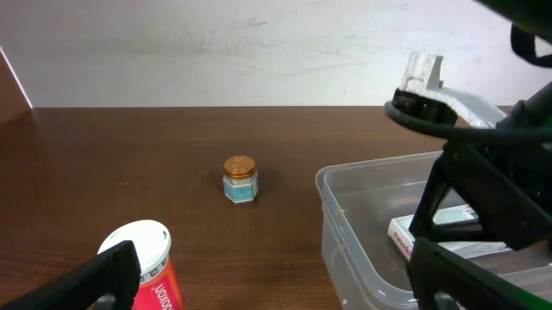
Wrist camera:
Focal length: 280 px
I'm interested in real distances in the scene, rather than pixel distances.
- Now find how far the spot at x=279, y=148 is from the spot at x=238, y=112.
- ~169 mm.
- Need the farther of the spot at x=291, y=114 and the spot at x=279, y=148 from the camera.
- The spot at x=291, y=114.
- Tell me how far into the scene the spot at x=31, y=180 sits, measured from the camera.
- ~402 mm.
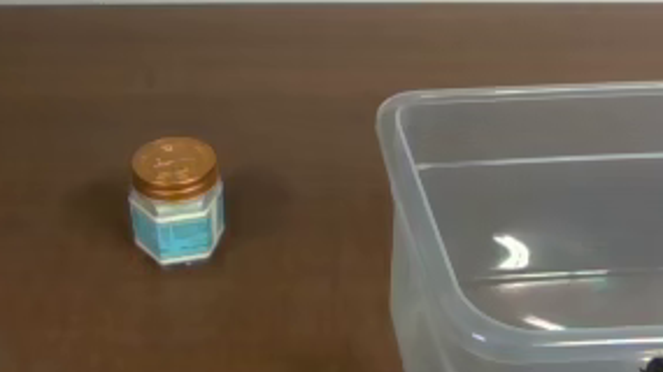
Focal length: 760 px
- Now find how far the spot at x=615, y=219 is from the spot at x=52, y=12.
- ~450 mm.
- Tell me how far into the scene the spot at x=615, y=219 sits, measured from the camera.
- ~350 mm.
